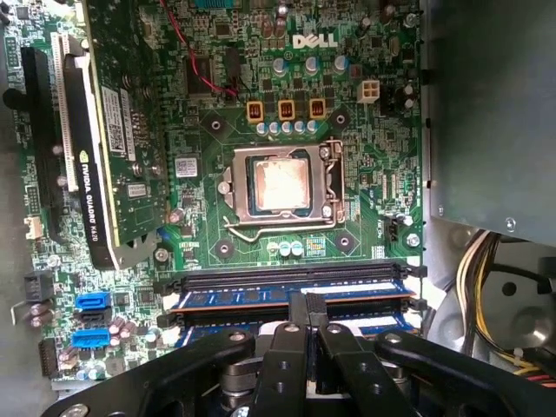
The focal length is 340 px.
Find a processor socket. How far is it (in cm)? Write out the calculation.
Location: (288, 187)
Opposite edges: (223, 197), (343, 185)
Size in pixels = √((343 - 223)² + (197 - 185)²) = 121 px
Actual size ≈ 7.4 cm
Distance = focal length · actual size / size in pixels = 340 · 7.4 / 121 = 20.8 cm
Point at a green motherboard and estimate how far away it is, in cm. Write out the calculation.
Location: (290, 167)
Opposite edges: (21, 175), (421, 166)
Size in pixels = √((421 - 21)² + (175 - 166)²) = 400 px
Actual size ≈ 24.4 cm
Distance = focal length · actual size / size in pixels = 340 · 24.4 / 400 = 20.7 cm
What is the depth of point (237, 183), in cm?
20.6
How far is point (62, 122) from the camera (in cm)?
19.1
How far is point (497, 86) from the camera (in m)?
0.15
